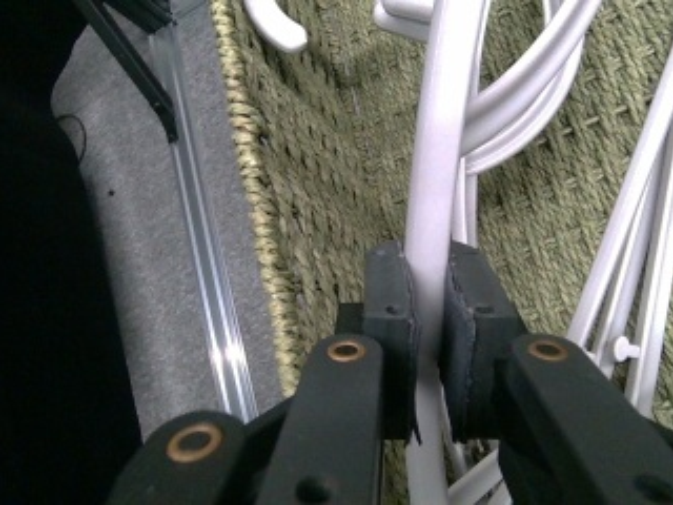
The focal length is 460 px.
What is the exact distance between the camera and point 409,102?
0.242 m

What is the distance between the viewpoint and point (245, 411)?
93.1 centimetres

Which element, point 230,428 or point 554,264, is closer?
point 230,428

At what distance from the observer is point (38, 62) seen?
44.92 inches

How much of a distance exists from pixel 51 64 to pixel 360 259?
1.289m

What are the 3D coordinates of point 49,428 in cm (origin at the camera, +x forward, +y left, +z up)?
(82.3, 49.0, -30.2)

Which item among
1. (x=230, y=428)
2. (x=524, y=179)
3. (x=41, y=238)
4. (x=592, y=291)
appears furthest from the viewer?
(x=41, y=238)

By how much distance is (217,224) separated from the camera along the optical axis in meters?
1.031

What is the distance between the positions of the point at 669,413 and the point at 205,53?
1.183 metres

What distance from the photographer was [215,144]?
1.069 m

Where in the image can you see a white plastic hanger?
[438, 190]

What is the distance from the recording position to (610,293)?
0.185 metres

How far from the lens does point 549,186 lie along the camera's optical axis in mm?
206

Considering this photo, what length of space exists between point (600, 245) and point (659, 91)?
69 mm

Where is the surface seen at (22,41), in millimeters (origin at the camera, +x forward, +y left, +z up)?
(1089, 706, 478)

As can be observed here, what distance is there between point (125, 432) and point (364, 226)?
0.958 meters

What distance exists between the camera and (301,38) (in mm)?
171

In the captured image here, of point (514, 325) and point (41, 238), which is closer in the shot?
point (514, 325)
